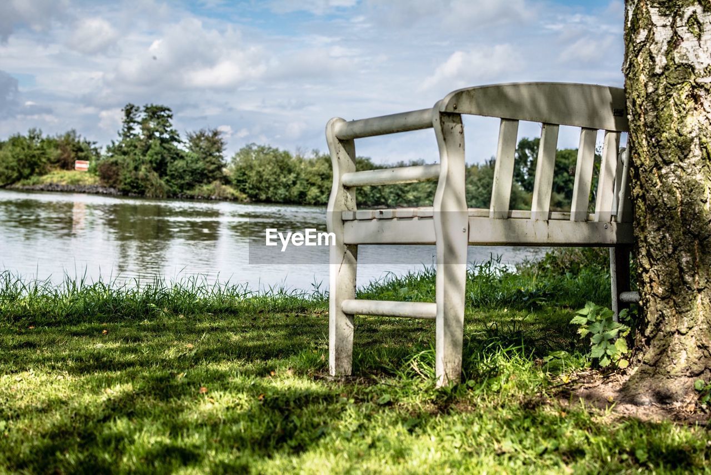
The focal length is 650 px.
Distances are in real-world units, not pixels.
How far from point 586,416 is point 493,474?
0.66 metres

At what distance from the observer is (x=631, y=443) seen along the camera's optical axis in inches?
90.4

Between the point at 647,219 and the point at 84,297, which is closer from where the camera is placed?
the point at 647,219

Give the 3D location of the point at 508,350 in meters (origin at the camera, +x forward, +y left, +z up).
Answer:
(3.37, -0.80, -0.59)

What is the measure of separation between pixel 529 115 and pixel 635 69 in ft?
1.74

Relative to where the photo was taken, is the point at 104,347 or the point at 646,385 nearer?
the point at 646,385

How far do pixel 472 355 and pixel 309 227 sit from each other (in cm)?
1962

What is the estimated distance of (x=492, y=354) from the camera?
3.22 metres

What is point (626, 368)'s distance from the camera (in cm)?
299

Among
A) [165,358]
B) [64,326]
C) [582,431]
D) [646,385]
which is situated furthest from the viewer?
[64,326]

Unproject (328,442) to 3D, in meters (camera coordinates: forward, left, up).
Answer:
(2.32, 0.10, -0.74)

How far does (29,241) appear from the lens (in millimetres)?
13953

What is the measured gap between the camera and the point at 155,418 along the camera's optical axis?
2.55m

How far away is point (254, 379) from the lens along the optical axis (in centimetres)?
316

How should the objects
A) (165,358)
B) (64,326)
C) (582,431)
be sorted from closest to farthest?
(582,431) → (165,358) → (64,326)

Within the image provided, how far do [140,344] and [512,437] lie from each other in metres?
2.91

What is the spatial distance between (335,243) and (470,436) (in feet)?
4.03

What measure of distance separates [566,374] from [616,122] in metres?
1.30

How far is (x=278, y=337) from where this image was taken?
4.76 m

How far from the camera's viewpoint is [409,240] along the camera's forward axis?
2883 millimetres

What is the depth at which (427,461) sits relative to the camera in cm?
216

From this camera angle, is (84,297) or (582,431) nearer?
(582,431)

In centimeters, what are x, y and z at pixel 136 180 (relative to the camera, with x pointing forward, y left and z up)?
(4894, 1662, 432)
